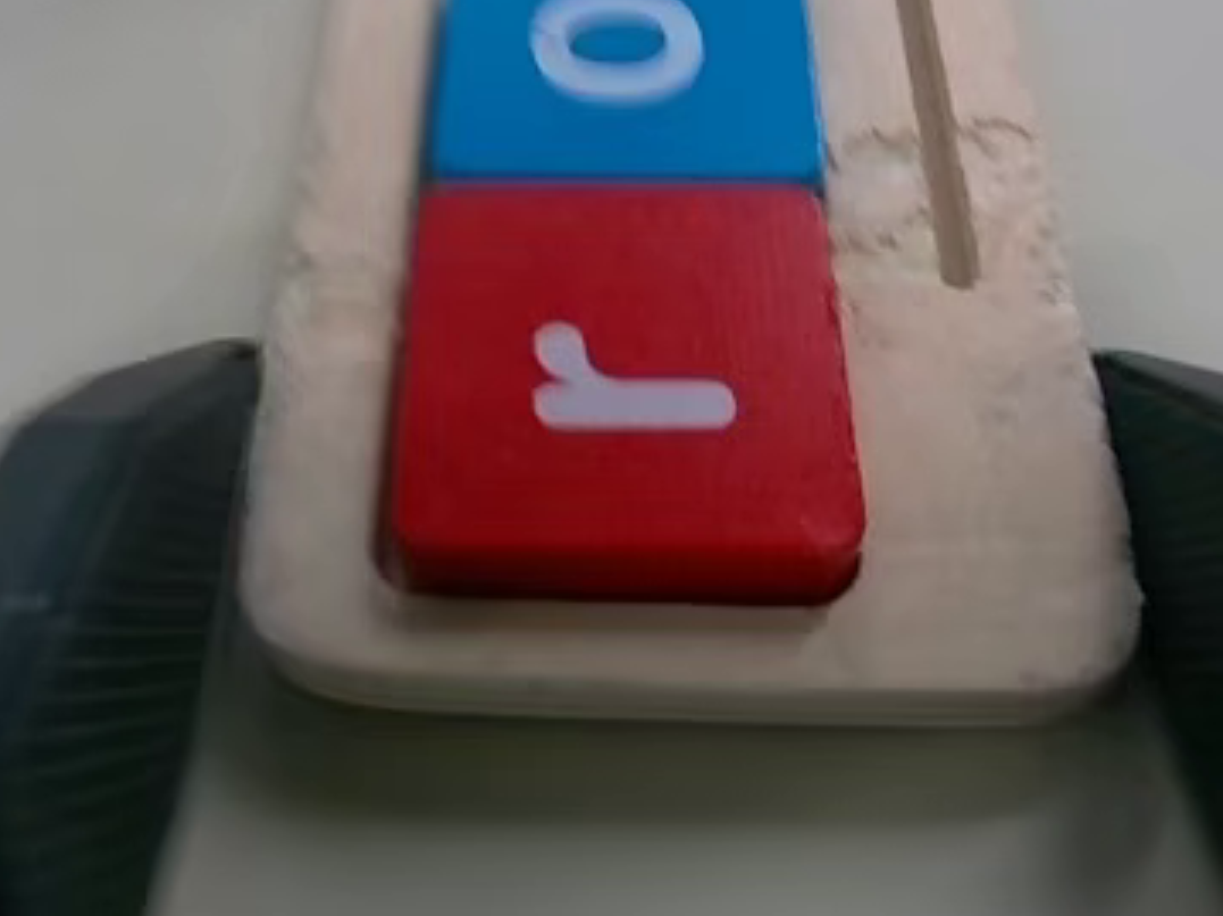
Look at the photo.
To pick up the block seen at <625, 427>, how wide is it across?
I'd estimate 0.029 m.

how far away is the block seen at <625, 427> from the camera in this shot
I'd estimate 0.086 m.

